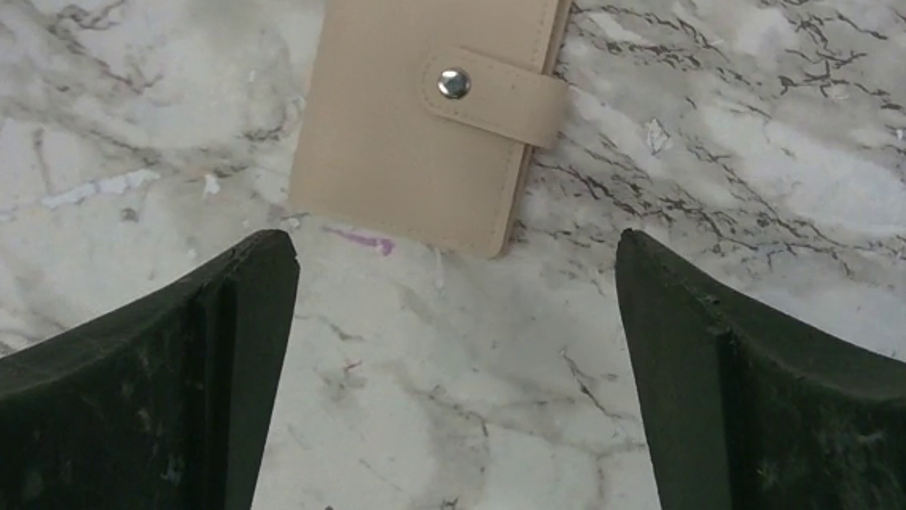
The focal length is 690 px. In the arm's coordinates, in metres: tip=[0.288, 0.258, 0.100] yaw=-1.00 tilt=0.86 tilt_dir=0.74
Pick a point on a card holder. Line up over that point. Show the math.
Card holder: at (435, 98)
Going straight down, the gripper lands at: (510, 207)
Gap right in the image ≈ -0.025 m
Gap up in the image ≈ 0.036 m
Image right, in the arm's axes = (cos(yaw), sin(yaw)) = (cos(-1.00), sin(-1.00)) = (0.540, -0.841)
Image up, in the arm's axes = (-sin(yaw), cos(yaw)) = (0.841, 0.540)
Move = gap right × image right + gap up × image up = -0.025 × (0.540, -0.841) + 0.036 × (0.841, 0.540) = (0.017, 0.040) m
Target = tip + move = (0.288, 0.258) + (0.017, 0.040) = (0.305, 0.298) m
Length of the move = √(0.017² + 0.040²) = 0.043 m
Lined up before the move (within 0.02 m)? 0.043 ≥ 0.02, so no
